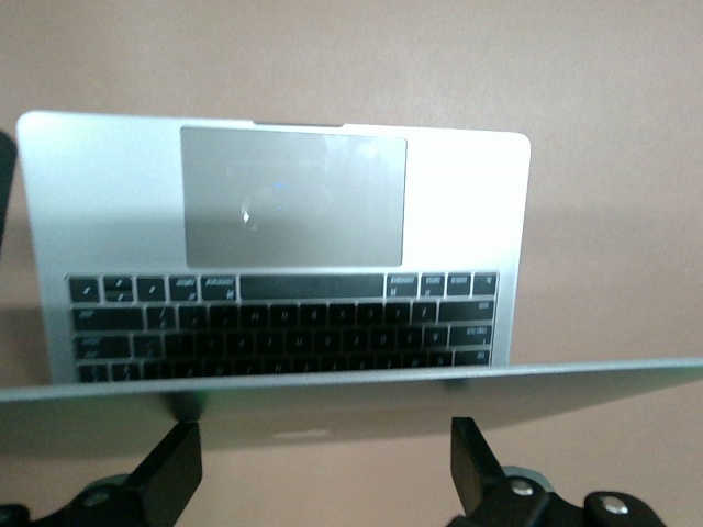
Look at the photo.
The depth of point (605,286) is 31.5 centimetres.
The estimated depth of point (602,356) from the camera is 32.7 centimetres.
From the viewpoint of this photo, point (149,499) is 11.4 centimetres away.
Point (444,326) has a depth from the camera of 29.5 centimetres.
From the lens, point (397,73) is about 26.1 centimetres away.
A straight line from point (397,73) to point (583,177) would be 14.9 centimetres long.
